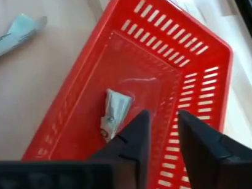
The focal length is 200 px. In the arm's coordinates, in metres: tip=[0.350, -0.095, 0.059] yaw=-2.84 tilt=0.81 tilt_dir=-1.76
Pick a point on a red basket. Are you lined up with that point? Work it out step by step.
Red basket: at (157, 69)
Going straight down, the gripper lands at: (123, 132)
Gap right in the picture ~ 0.032 m
Gap up in the picture ~ 0.065 m
Picture right, in the arm's axes = (cos(yaw), sin(yaw)) = (cos(-2.84), sin(-2.84)) = (-0.955, -0.297)
Picture up, in the arm's axes = (-sin(yaw), cos(yaw)) = (0.297, -0.955)
Move = gap right * picture right + gap up * picture up = 0.032 * (-0.955, -0.297) + 0.065 * (0.297, -0.955) = (-0.011, -0.072) m
Goal = tip + move = (0.350, -0.095) + (-0.011, -0.072) = (0.339, -0.167) m
Length of the move = sqrt((-0.011)**2 + (-0.072)**2) = 0.073 m
Lined up (within 0.02 m)? 0.073 >= 0.02, so no
